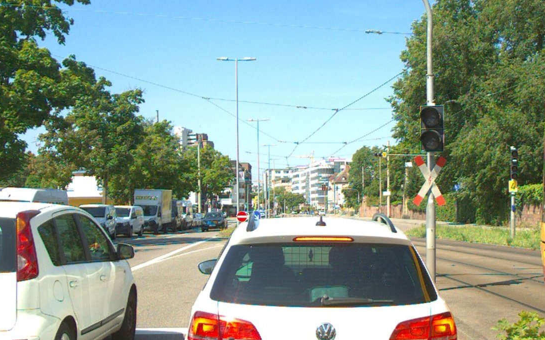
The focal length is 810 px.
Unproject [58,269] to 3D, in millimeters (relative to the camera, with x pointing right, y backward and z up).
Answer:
(-1705, -6505, -758)

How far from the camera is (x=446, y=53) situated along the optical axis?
178 ft

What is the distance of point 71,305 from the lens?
21.4ft

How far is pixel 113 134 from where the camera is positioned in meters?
56.7

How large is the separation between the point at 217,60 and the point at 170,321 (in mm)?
39109

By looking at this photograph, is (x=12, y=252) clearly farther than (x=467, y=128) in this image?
No

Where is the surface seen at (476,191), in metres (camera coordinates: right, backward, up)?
(13.91, -54.53, -1.44)

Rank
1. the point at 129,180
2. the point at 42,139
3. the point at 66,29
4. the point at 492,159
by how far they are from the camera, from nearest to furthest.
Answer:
the point at 66,29
the point at 42,139
the point at 492,159
the point at 129,180

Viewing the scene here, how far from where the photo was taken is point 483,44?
5517 centimetres

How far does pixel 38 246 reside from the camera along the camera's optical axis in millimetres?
6272

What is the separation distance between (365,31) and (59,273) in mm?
15623

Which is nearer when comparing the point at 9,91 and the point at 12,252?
the point at 12,252

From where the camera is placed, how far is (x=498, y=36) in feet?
180

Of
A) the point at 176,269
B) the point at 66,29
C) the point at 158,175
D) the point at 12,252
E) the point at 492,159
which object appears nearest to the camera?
the point at 12,252

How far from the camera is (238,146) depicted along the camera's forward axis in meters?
49.2

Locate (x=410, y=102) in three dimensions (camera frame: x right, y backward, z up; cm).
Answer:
(1015, -5938, 476)

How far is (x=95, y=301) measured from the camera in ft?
24.4

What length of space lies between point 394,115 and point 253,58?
1579 cm

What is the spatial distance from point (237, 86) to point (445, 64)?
1599cm

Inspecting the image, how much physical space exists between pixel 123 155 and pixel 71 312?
49.1 m

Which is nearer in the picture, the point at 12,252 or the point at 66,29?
the point at 12,252

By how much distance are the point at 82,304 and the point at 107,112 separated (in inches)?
2011

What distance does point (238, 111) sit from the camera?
161ft
